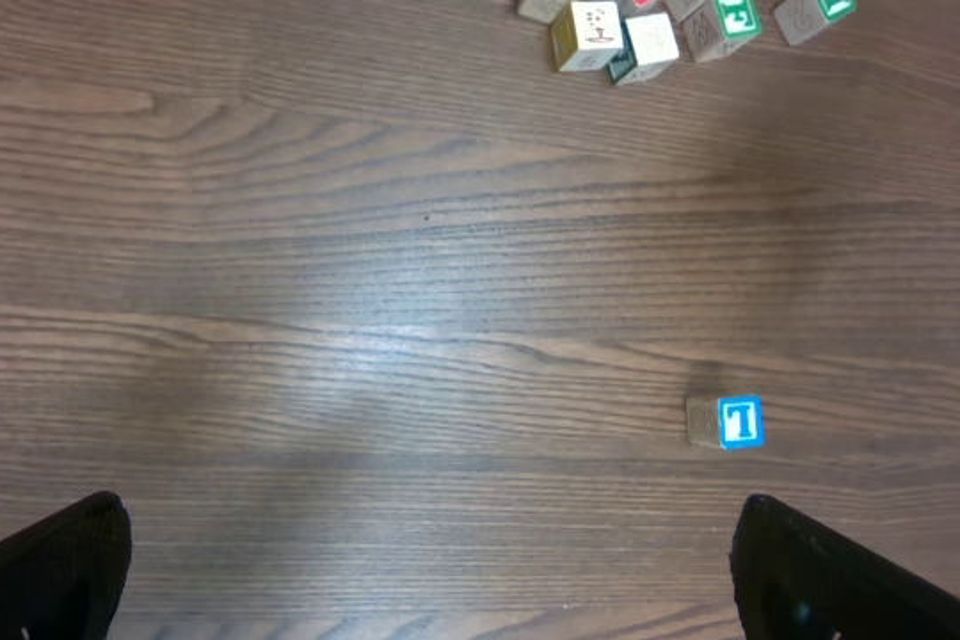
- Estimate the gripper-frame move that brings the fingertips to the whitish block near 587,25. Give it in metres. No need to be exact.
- right by 0.10 metres, up by 0.08 metres, forward by 0.31 metres
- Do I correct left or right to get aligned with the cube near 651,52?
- right
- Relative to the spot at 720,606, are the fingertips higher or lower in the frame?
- higher
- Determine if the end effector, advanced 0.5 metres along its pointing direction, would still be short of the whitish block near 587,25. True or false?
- false
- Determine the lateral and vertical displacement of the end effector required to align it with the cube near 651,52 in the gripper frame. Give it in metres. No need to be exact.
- right by 0.14 metres, up by 0.07 metres
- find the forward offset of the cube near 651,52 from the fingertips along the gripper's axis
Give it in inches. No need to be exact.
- 12 inches
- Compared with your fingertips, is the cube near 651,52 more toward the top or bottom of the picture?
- top
